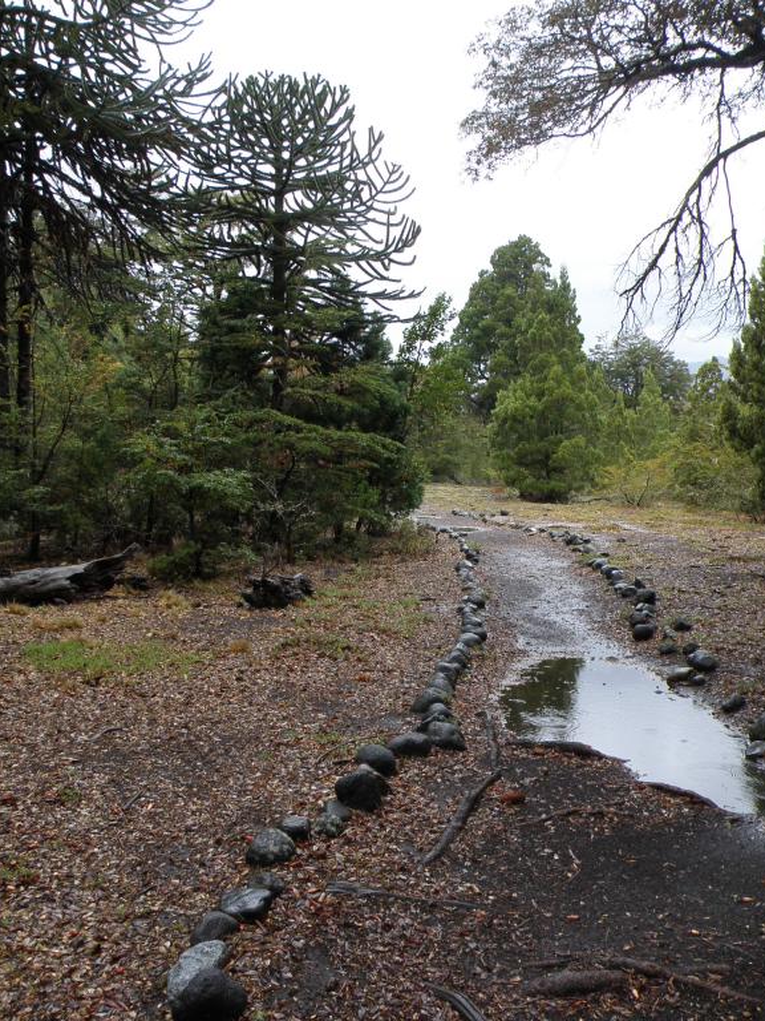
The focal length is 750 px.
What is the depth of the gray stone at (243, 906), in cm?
284.2
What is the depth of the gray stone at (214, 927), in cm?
269.9
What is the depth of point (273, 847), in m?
3.244
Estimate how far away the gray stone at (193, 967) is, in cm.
245.5
